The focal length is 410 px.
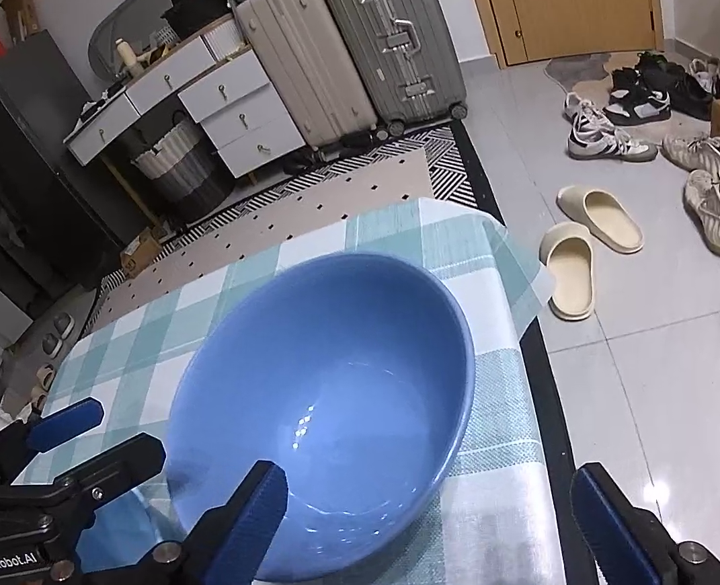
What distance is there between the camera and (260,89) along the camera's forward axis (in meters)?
1.601

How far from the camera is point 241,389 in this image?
265 millimetres

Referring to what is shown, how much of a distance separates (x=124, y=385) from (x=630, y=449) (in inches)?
32.40

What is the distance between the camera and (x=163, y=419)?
389mm

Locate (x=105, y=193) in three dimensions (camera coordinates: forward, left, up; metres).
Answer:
(1.991, 1.473, 0.617)

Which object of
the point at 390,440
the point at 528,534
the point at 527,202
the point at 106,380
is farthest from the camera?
the point at 527,202

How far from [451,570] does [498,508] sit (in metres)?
0.047

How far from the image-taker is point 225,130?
1.744 metres

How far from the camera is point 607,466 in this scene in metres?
0.582

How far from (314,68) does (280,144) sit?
40.9 centimetres

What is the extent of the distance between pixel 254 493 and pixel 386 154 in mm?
1675

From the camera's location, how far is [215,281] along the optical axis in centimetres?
50.9

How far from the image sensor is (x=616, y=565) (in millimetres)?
62

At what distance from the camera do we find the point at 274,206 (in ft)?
5.743

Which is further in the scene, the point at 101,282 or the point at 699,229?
the point at 101,282

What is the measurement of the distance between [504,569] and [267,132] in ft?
6.208

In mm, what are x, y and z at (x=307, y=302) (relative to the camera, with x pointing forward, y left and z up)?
(279, 36, -6)

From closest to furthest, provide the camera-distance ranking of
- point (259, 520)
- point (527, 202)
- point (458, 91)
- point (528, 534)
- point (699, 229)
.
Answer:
point (259, 520) → point (528, 534) → point (699, 229) → point (527, 202) → point (458, 91)

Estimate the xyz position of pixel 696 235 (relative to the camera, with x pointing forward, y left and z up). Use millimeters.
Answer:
(797, -849, 189)

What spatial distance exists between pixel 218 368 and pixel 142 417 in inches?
9.17

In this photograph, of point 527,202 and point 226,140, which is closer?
point 527,202

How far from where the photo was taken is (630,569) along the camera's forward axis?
5.6cm

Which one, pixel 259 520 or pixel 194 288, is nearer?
pixel 259 520
